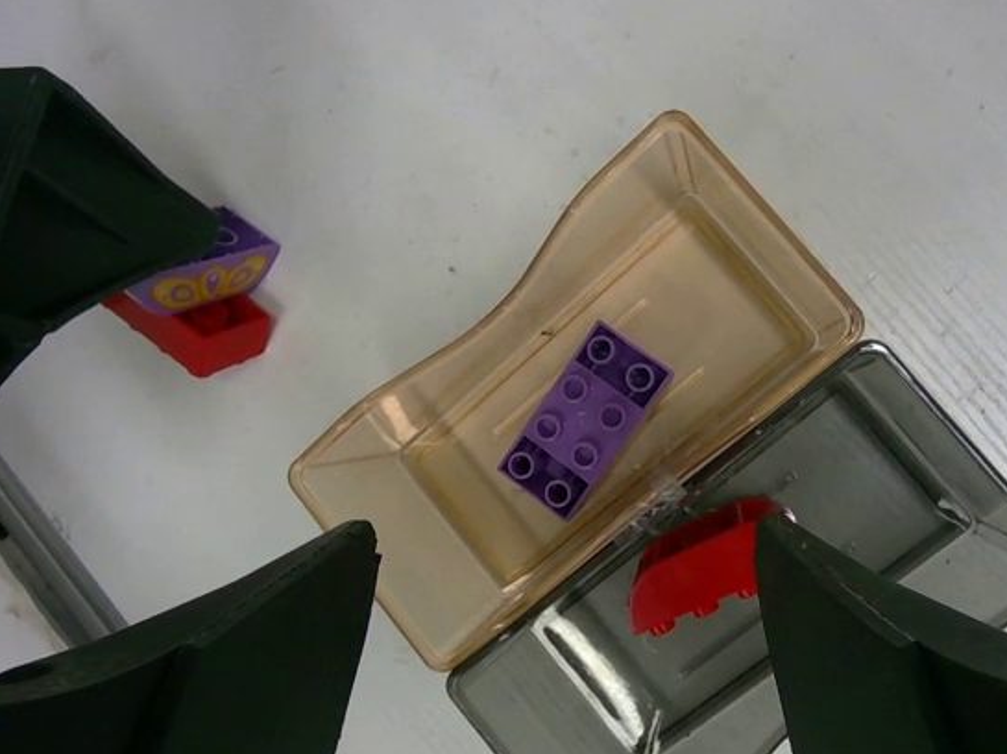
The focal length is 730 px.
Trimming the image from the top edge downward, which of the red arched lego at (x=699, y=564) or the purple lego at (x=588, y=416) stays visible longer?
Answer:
the red arched lego
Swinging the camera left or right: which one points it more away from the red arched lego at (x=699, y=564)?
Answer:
left
